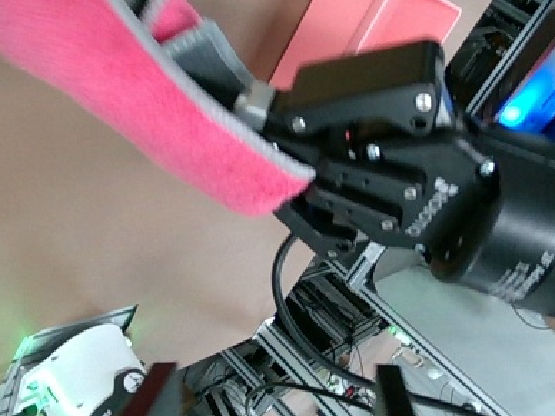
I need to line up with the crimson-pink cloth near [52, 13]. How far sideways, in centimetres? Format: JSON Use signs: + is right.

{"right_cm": -8.8}

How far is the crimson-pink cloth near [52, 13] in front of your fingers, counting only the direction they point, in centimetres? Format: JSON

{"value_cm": 5.4}

